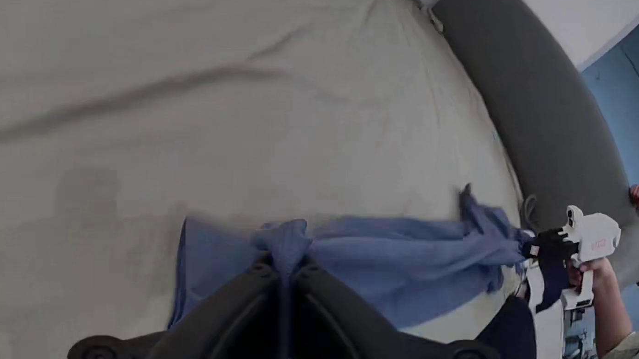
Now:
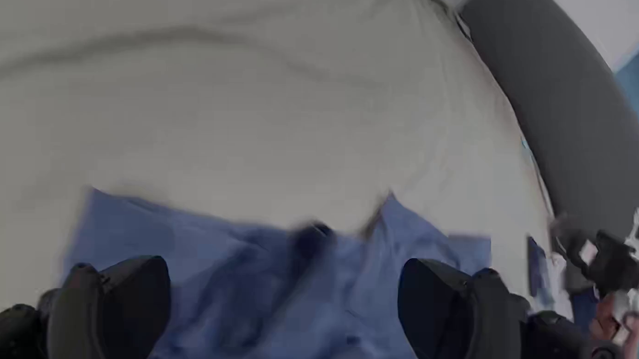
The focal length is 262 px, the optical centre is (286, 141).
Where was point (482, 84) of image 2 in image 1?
[457, 82]
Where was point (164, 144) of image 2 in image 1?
[235, 192]
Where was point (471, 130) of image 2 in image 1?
[453, 132]
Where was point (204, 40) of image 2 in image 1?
[240, 77]
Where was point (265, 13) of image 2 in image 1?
[283, 41]
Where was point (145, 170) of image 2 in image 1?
[226, 220]
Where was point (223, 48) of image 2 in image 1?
[259, 85]
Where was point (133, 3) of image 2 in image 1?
[160, 36]
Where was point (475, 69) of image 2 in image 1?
[450, 67]
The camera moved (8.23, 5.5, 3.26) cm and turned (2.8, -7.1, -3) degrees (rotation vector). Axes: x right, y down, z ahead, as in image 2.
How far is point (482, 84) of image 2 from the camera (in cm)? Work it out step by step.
Match in image 1: (457, 82)
Lens distortion: too large to triangulate
Depth by eye ≈ 81.6 cm
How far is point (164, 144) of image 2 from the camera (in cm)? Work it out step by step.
Match in image 1: (235, 192)
Lens distortion: too large to triangulate
Depth by eye ≈ 20.6 cm
